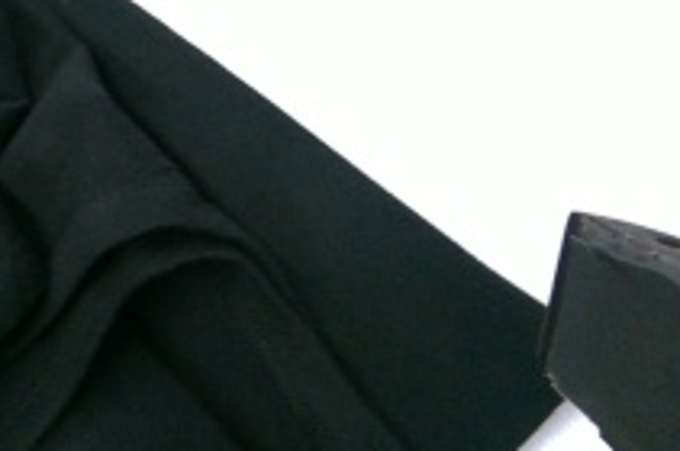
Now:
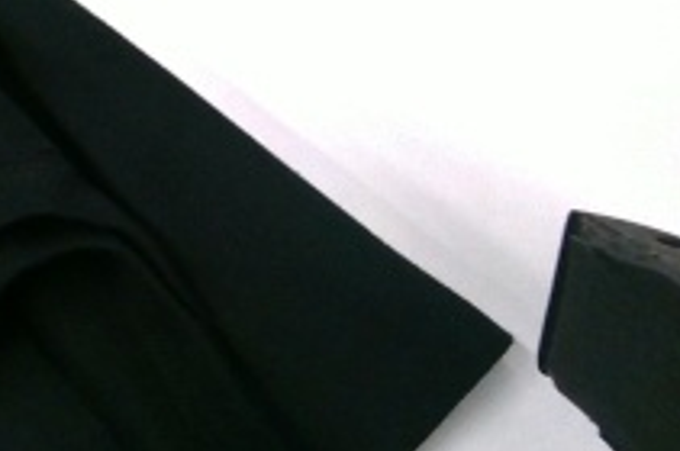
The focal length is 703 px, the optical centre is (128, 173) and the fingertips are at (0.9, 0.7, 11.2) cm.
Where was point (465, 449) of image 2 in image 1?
[565, 450]
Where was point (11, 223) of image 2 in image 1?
[142, 234]
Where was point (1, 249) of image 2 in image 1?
[130, 257]
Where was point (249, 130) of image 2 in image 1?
[342, 153]
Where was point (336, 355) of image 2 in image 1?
[438, 361]
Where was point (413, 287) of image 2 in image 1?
[506, 300]
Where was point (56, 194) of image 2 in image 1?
[182, 208]
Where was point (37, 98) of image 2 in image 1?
[142, 120]
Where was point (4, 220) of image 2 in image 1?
[136, 231]
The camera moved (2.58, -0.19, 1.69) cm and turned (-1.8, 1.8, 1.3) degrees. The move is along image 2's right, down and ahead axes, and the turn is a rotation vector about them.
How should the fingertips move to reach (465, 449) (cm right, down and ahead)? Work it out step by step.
Same point in image 1: (565, 450)
Lens distortion: small
Without the rotation = (565, 450) rotated by (1.8, -1.8, -1.3) degrees = (536, 411)
Shift in x = 536 - 465 = 71 px
Pixels from centre = 536 - 128 = 408 px
Depth = (focal length · move right - pixels from centre · move ahead) / shift = (703 · 2.58 - 408 · 1.69) / 71 = (1813.74 - 689.52) / 71 = 1124.22 / 71 = 15.8 cm
Right of the camera ≈ 7.7 cm
Down from the camera ≈ 6.3 cm
From the fingertips = (right, down, depth) - fingertips = (7.7, 6.3, 15.8) - (0.9, 0.7, 11.2) = (6.8, 5.6, 4.6) cm
Would the fingertips close on that exact spot? no
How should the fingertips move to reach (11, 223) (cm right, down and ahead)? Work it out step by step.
Same point in image 1: (142, 234)
Lens distortion: small
Without the rotation = (142, 234) rotated by (1.8, -1.8, -1.3) degrees = (121, 212)
Shift in x = 121 - 11 = 110 px
Pixels from centre = 121 - 128 = -7 px
Depth = (focal length · move right - pixels from centre · move ahead) / shift = (703 · 2.58 - (-7) · 1.69) / 110 = (1813.74 - (-11.83)) / 110 = 1825.57 / 110 = 16.6 cm
Right of the camera = (x - centre x) · depth / focal length = (11 - 128) · 16.6 / 703 = -2.8 cm
Down from the camera = (y - centre y) · depth / focal length = (223 - 173) · 16.6 / 703 = 1.2 cm
From the fingertips = (right, down, depth) - fingertips = (-2.8, 1.2, 16.6) - (0.9, 0.7, 11.2) = (-3.7, 0.5, 5.4) cm
Would the fingertips close on that exact spot? no
